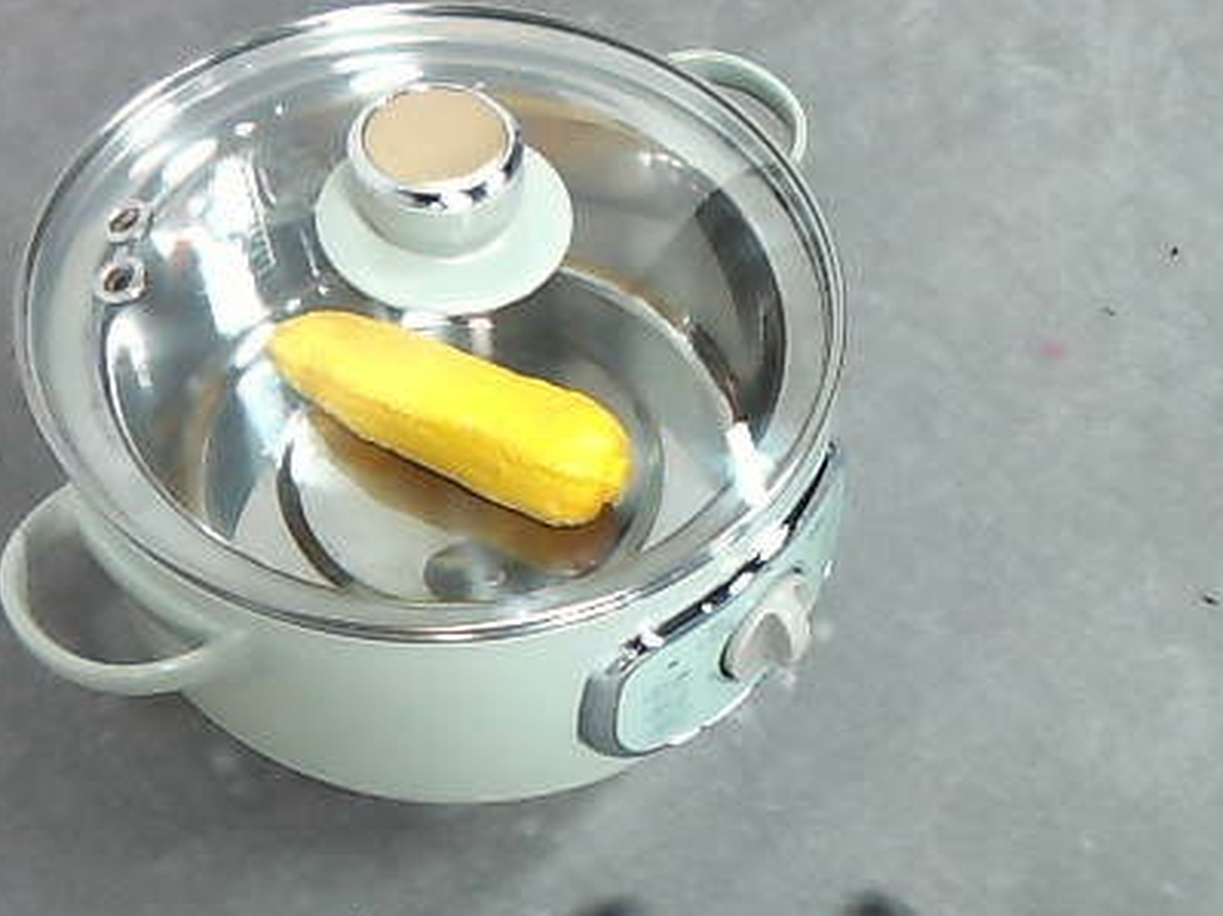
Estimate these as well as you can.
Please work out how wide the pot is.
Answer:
228 mm
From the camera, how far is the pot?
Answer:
416 mm
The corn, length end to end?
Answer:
131 mm
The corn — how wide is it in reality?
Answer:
42 mm
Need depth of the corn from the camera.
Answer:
456 mm
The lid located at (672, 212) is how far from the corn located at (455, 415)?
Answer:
106 mm
